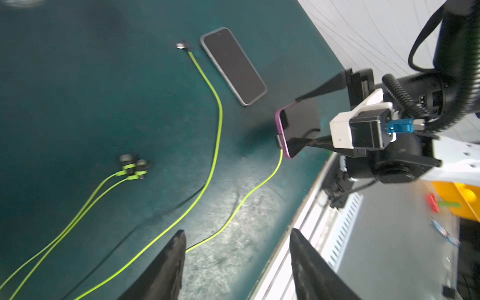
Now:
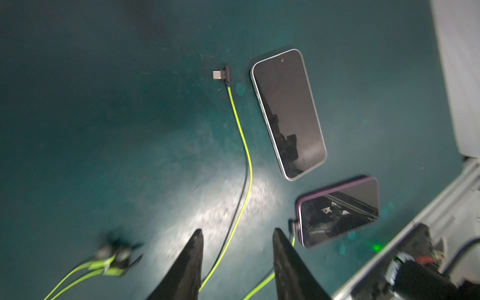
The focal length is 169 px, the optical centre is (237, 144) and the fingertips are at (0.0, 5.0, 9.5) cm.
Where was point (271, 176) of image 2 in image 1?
[233, 106]
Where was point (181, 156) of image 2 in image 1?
[168, 96]
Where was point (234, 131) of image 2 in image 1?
[200, 78]
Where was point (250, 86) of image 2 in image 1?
[203, 52]
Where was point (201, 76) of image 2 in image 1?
[170, 49]
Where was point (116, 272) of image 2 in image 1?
[138, 176]
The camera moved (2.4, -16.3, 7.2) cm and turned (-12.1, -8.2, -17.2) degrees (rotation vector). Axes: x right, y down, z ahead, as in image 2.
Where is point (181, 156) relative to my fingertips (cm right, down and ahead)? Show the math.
Same point in image 1: (168, 96)
Lens distortion: small
Without the rotation = (168, 96) rotated by (12.1, 8.2, 17.2) degrees = (213, 41)
Shift in y = 41 - 156 = -115 px
Pixels from centre = 41 - 144 = -103 px
Depth = (focal length * move down - pixels from centre * move ahead) / shift = (169 * (-16.3) - (-103) * 7.2) / (-115) = (-2754.7 - (-741.6)) / (-115) = -2013.1 / (-115) = 17.5 cm
Right of the camera ~ -5.9 cm
Down from the camera ~ 1.1 cm
From the fingertips = (right, down, depth) - fingertips = (-5.9, 1.1, 17.5) - (0.0, 5.0, 9.5) = (-5.9, -3.9, 8.0) cm
Between the fingers? no
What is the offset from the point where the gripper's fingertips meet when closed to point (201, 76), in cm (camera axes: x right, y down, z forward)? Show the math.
Same point in image 1: (170, 49)
Lens distortion: small
Without the rotation = (170, 49) rotated by (12.1, 8.2, 17.2) degrees = (228, -15)
Shift in y = -15 - 76 = -91 px
Pixels from centre = -15 - 144 = -159 px
Depth = (focal length * move down - pixels from centre * move ahead) / shift = (169 * (-16.3) - (-159) * 7.2) / (-91) = (-2754.7 - (-1144.8)) / (-91) = -1609.9 / (-91) = 17.7 cm
Right of the camera ~ -3.7 cm
Down from the camera ~ -6.7 cm
From the fingertips = (right, down, depth) - fingertips = (-3.7, -6.7, 17.7) - (0.0, 5.0, 9.5) = (-3.7, -11.7, 8.2) cm
Between the fingers? no
